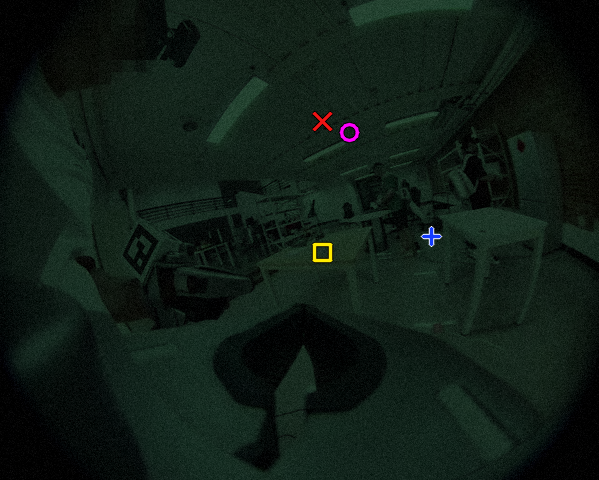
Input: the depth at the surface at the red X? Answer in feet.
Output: 8.0
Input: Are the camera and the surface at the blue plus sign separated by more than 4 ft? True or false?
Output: true
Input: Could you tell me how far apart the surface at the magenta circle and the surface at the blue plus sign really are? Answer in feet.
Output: 10.5
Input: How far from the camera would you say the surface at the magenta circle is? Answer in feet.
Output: 10.4
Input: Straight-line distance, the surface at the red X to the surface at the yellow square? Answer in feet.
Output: 9.2
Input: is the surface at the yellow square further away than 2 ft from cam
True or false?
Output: true
